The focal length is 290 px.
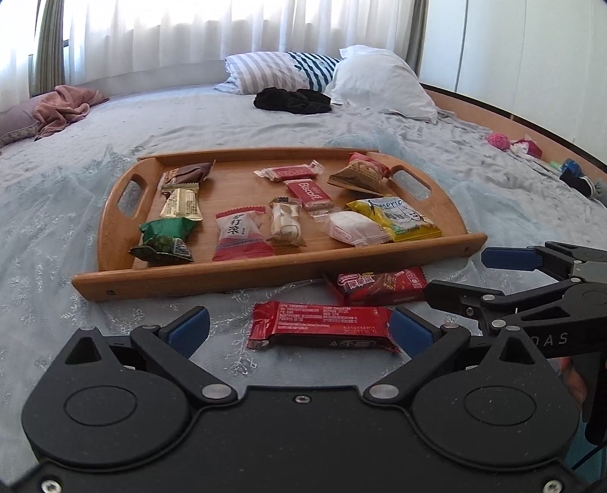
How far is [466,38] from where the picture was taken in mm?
1041

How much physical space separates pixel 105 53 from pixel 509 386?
187.3 cm

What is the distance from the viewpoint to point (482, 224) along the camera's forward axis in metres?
0.318

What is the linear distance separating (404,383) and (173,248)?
178mm

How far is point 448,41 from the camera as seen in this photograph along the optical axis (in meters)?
1.171

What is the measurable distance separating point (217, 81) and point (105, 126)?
3.173 ft

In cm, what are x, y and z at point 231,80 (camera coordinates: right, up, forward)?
(-33.0, 75.8, 111.9)

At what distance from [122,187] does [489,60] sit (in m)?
1.604

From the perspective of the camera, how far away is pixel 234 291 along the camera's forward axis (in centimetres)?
19.4

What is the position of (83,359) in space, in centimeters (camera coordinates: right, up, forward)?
(-7.3, -3.8, 6.8)

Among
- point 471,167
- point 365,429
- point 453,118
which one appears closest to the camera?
point 365,429

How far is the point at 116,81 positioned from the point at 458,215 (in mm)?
1759

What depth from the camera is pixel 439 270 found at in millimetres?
236

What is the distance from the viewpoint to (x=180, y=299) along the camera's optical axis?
0.604 ft

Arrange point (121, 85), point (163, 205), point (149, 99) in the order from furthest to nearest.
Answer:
point (121, 85), point (149, 99), point (163, 205)

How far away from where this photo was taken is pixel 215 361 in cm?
15.2

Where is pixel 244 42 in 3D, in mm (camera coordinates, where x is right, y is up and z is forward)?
(-338, 1153, 1292)

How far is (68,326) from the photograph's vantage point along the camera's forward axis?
0.480 feet

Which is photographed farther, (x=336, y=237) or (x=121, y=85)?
(x=121, y=85)

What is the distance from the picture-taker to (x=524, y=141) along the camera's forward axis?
2.829 ft

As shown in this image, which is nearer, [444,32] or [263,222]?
[263,222]

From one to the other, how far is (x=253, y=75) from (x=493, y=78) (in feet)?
3.827

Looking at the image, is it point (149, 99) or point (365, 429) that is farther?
point (149, 99)
